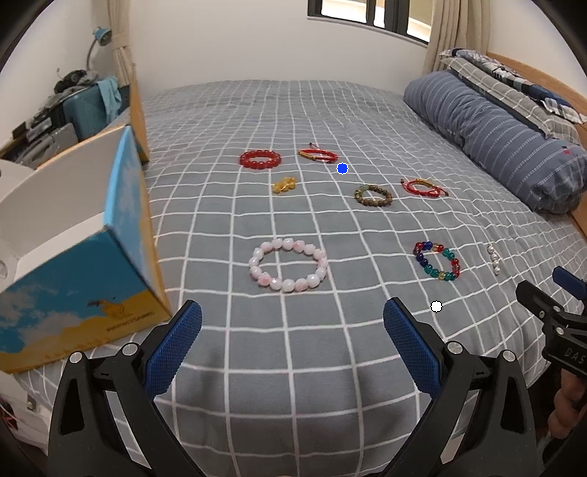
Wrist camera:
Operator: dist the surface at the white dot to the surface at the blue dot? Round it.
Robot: 28 centimeters
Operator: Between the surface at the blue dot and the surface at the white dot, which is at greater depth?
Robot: the surface at the blue dot
